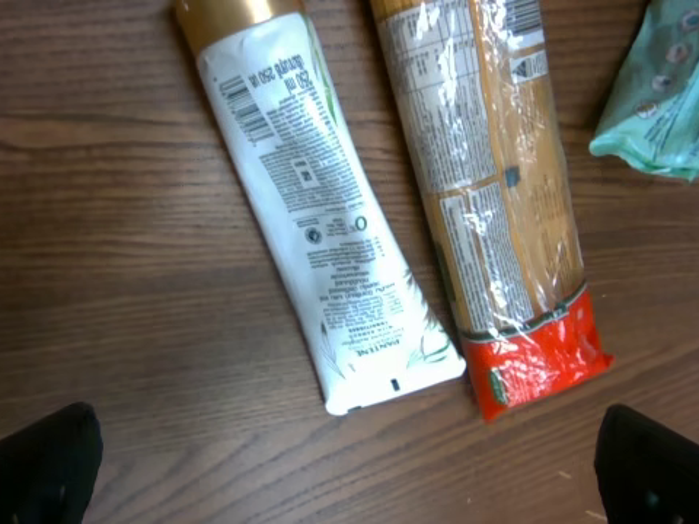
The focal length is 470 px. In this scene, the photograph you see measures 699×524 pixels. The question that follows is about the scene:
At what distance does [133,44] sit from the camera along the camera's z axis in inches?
7.72

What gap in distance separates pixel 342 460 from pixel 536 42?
0.791 ft

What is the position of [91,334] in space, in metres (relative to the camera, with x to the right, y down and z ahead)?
(-0.118, 0.033, 0.212)

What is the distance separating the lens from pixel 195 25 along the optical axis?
7.08 inches

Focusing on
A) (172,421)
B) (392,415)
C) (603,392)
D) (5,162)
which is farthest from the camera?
(603,392)

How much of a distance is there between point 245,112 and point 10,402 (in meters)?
0.166

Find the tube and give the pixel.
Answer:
[316, 219]

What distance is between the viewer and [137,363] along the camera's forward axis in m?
0.222

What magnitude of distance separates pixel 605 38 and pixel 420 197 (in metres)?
0.148

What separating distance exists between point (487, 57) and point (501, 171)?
5.2 centimetres

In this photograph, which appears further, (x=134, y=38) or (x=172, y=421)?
(x=172, y=421)

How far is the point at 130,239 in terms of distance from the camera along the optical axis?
8.29 inches

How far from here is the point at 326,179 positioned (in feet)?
0.639

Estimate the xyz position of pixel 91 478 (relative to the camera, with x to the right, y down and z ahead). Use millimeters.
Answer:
(-51, 43, 92)

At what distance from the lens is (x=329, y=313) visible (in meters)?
0.224

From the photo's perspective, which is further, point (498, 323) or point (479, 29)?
point (498, 323)

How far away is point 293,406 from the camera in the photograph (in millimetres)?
254

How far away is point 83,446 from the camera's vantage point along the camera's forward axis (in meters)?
0.089
